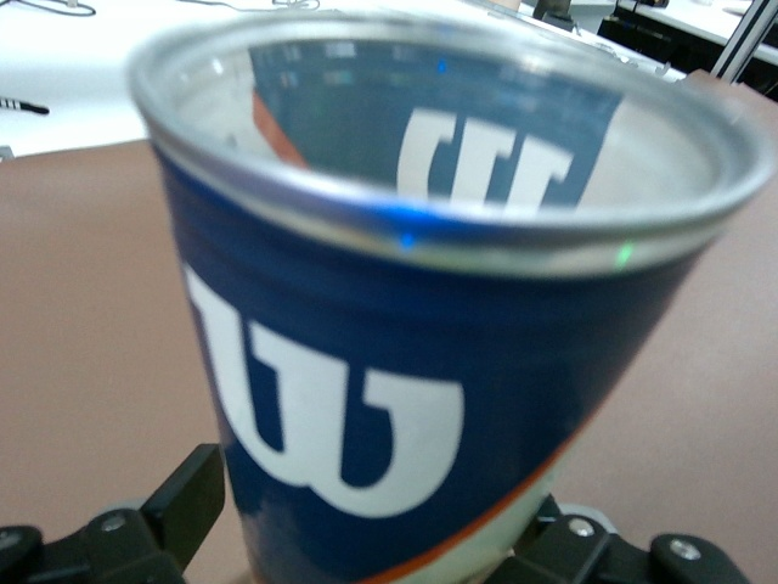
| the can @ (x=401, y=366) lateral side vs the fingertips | Right. |
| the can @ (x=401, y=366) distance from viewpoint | 0.09 m. |
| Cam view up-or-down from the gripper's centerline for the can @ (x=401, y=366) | Up. |
